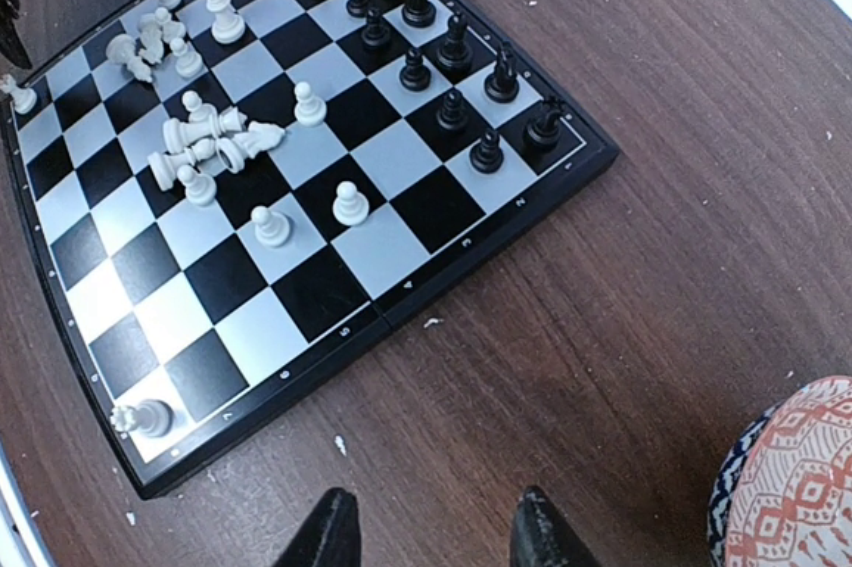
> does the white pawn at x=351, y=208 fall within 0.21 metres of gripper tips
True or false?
true
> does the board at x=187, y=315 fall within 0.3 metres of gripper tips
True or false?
true
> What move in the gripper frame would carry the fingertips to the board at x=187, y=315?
0.109 metres to the left, then 0.026 metres down, then 0.113 metres forward
